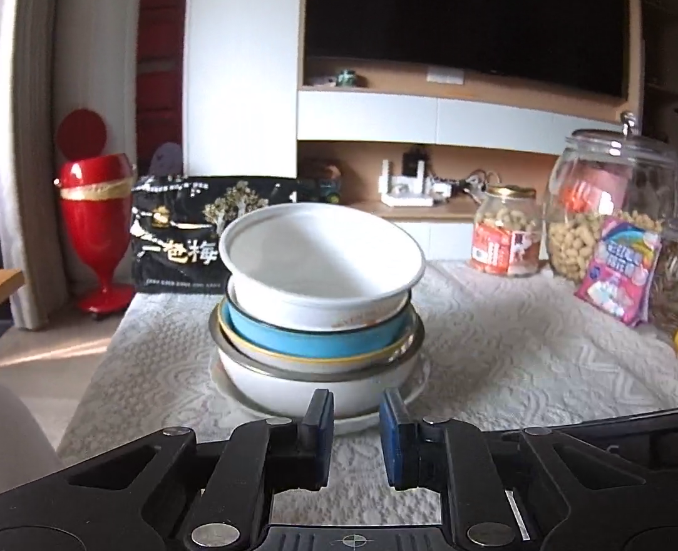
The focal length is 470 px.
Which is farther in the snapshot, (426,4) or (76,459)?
(426,4)

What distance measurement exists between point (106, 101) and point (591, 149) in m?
1.595

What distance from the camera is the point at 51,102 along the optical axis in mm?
1438

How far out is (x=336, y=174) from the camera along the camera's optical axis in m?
2.035

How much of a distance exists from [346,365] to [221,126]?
5.371ft

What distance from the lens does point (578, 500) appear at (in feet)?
0.205

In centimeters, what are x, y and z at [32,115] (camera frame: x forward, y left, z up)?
(128.4, 105.0, 54.9)

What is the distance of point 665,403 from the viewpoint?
0.372m

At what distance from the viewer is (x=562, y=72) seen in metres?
1.957

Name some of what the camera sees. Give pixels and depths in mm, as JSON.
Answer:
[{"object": "bowls", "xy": [320, 305], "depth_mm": 288}]

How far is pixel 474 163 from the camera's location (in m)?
2.270

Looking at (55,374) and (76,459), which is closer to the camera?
(76,459)

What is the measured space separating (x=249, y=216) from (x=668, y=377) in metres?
0.463

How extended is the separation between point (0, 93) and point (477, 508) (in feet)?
5.399

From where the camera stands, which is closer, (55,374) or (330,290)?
(330,290)

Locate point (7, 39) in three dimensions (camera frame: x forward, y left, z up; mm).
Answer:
(1068, 1055, 751)

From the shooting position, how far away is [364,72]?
1.922 meters

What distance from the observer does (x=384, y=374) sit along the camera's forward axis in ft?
1.058
